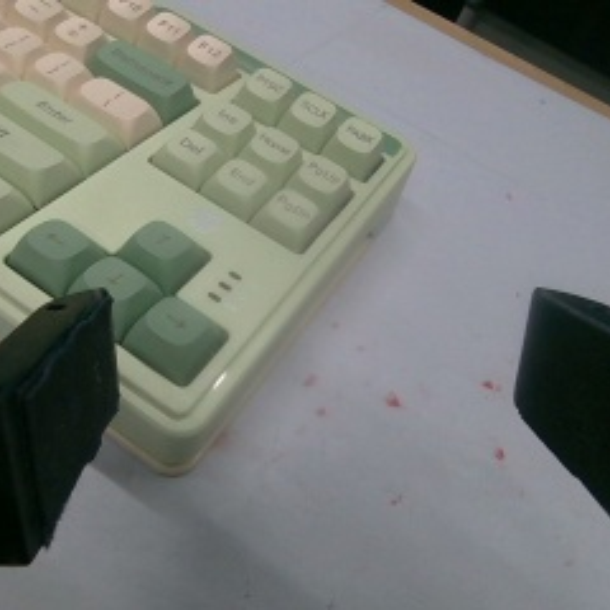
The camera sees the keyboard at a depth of 15.9 centimeters.
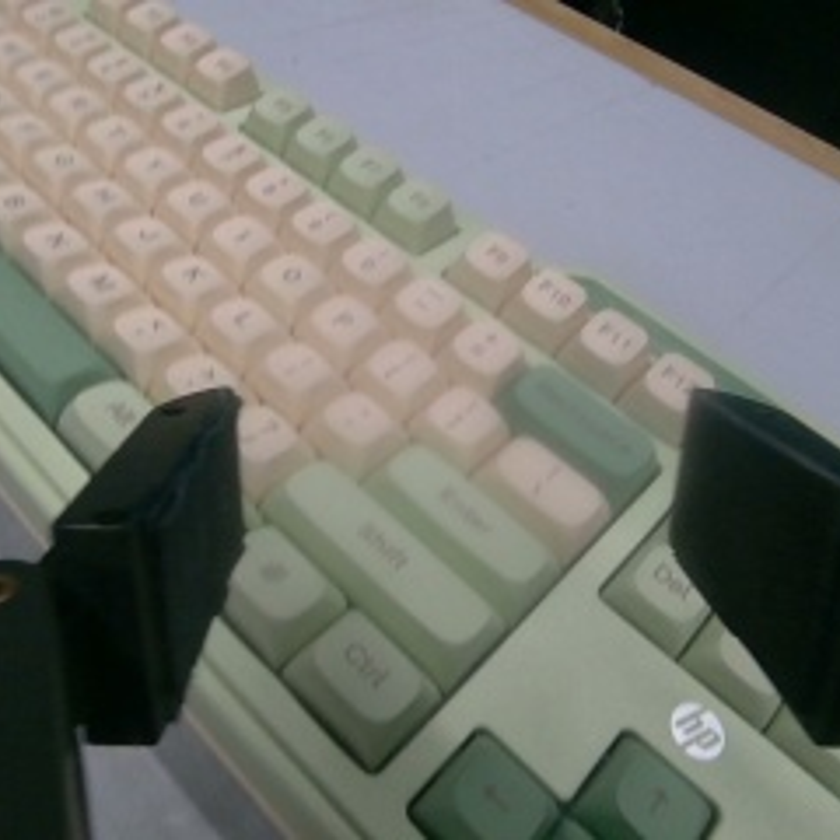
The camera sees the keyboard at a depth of 19.2 centimeters.
